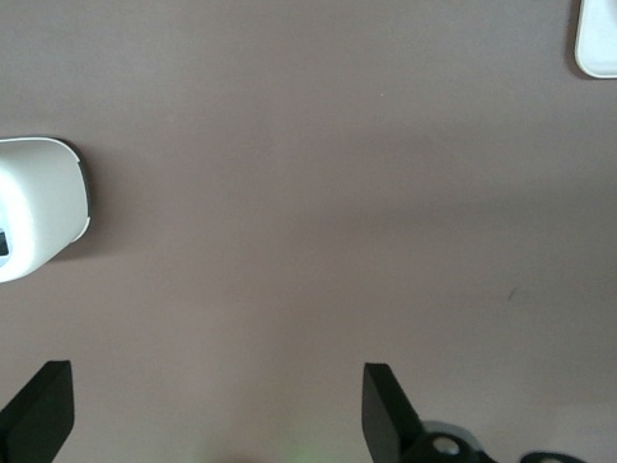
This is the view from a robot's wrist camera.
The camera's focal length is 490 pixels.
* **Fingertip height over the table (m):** 0.461
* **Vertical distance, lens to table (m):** 0.606
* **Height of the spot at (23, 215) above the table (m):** 0.163
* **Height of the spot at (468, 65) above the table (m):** 0.000
